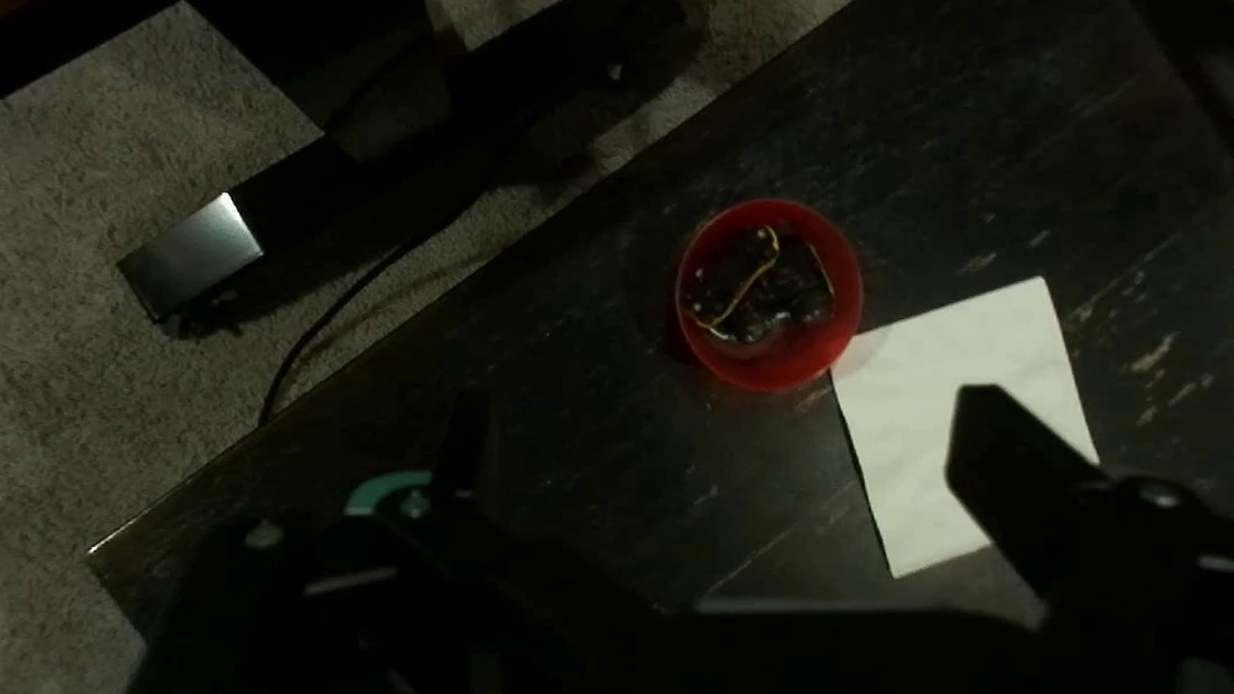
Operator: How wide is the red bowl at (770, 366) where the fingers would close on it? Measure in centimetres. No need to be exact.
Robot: 12 centimetres
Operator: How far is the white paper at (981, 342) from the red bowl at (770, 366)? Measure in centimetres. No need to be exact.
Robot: 16 centimetres
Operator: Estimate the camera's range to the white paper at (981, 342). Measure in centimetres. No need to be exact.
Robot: 59 centimetres
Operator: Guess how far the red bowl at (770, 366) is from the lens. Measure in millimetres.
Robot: 553 millimetres
